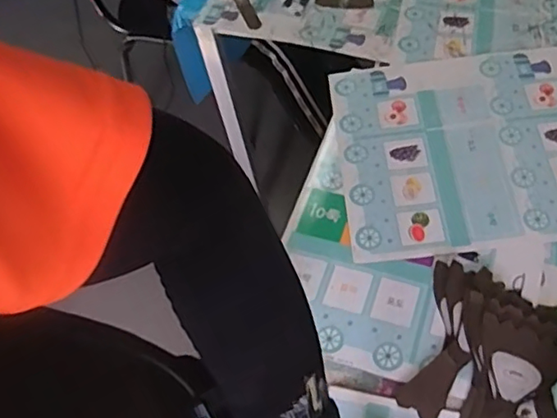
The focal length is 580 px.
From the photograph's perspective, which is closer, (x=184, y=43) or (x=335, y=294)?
(x=335, y=294)

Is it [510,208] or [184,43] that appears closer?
[510,208]

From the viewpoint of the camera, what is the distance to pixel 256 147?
6.142 ft

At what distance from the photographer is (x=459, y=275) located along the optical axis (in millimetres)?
783

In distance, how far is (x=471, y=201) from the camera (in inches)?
34.19

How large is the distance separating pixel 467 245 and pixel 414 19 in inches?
19.30

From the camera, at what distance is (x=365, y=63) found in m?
1.055

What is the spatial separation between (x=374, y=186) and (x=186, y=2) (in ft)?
1.931

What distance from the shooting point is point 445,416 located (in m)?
0.699

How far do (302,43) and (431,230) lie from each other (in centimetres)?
47.1

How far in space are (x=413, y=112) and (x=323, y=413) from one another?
0.705 meters

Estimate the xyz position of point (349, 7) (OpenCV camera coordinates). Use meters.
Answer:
(0.145, -0.393, 1.153)

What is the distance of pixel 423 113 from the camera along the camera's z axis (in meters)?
0.972

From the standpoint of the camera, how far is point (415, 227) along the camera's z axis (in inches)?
33.84

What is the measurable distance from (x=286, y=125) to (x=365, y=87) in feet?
2.789

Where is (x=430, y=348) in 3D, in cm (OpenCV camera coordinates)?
(20.7, 18.9, 75.1)

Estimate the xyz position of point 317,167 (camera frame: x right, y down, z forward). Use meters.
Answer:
(0.069, -0.065, 0.943)

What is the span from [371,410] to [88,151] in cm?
59.7

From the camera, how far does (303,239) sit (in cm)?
86.7

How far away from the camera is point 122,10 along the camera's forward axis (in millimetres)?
1723
